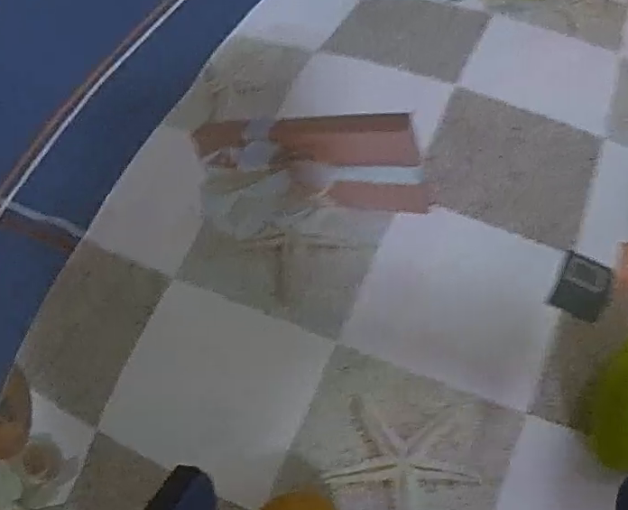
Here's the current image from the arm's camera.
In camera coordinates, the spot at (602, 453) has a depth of 0.140m.
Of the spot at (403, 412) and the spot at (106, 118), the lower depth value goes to the spot at (403, 412).
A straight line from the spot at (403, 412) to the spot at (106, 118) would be 0.192m long.
